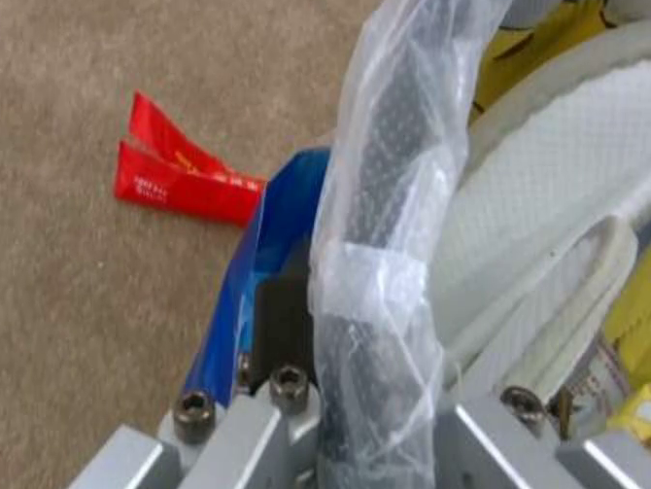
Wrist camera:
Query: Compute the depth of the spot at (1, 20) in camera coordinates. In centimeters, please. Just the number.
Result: 42.8
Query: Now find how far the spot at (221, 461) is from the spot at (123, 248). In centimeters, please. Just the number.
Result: 36.2
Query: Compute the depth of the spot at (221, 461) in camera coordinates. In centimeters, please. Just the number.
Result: 7.4
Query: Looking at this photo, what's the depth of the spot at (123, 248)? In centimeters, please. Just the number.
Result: 39.8
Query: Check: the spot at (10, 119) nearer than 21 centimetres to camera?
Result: no
